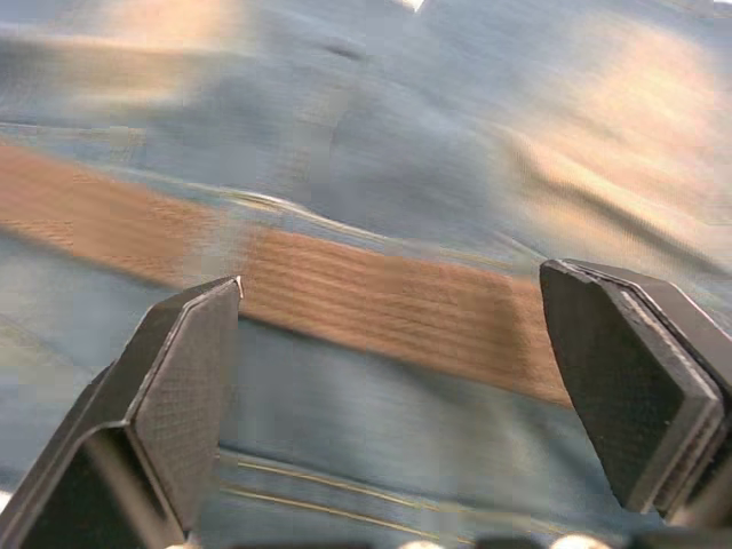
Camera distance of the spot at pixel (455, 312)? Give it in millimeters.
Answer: Relative to the camera, the spot at pixel (455, 312) sits at a depth of 125mm.
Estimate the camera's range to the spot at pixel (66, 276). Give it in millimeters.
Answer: The camera sees the spot at pixel (66, 276) at a depth of 142mm.
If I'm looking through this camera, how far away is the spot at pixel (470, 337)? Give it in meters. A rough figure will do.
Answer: The spot at pixel (470, 337) has a depth from the camera of 0.12m.
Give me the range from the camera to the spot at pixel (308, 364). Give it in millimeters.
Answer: The range from the camera to the spot at pixel (308, 364) is 123mm.
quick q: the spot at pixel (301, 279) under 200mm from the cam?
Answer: yes
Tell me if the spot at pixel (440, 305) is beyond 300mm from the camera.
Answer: no
